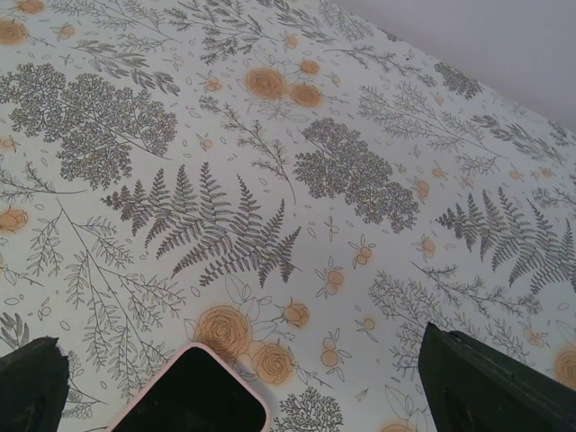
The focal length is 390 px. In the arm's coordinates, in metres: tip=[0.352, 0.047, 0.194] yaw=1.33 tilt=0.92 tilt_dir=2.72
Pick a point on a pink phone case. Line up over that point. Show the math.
Pink phone case: at (190, 346)
Spot straight below the gripper: (193, 389)
Offset right in the image ≈ -0.004 m
Offset up in the image ≈ 0.027 m
Image right, in the arm's axes = (cos(yaw), sin(yaw)) = (cos(1.33), sin(1.33)) = (0.238, 0.971)
Image up, in the arm's axes = (-sin(yaw), cos(yaw)) = (-0.971, 0.238)
Move = offset right * image right + offset up * image up = -0.004 * (0.238, 0.971) + 0.027 * (-0.971, 0.238) = (-0.027, 0.003) m
New position = tip + move = (0.352, 0.047) + (-0.027, 0.003) = (0.325, 0.050) m
Distance to move = sqrt((-0.027)^2 + 0.003^2) = 0.027 m
Lined up before moving (within 0.02 m)? 0.027 >= 0.02, so no
